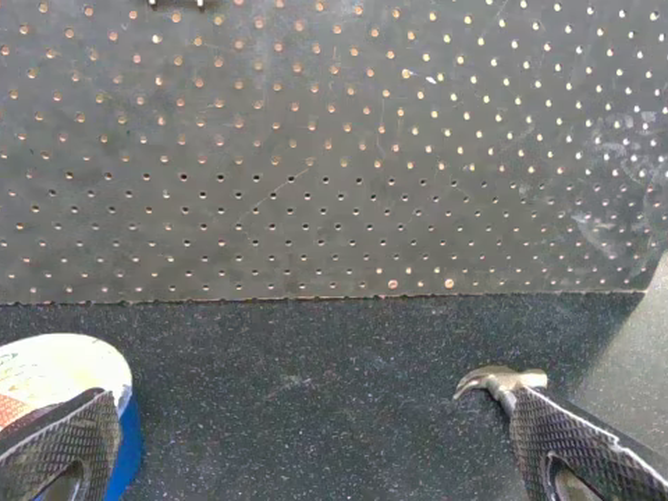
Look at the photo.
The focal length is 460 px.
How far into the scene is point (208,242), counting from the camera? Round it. approx. 34 centimetres
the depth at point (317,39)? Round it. approx. 30 centimetres
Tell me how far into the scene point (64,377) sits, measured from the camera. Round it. approx. 26 centimetres
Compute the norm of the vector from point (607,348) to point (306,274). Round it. approx. 24 centimetres
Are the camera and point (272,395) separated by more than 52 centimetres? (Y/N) N
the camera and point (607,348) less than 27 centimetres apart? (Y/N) N
